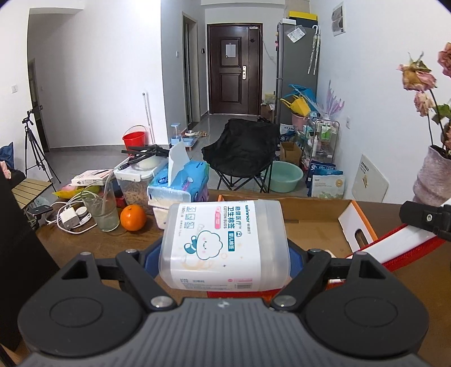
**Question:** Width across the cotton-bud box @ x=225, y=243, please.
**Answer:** 7.6 cm

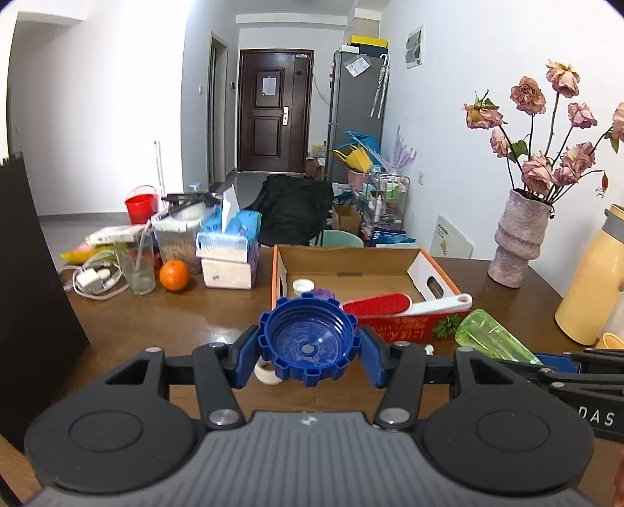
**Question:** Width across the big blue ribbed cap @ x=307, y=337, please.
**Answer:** 4.8 cm

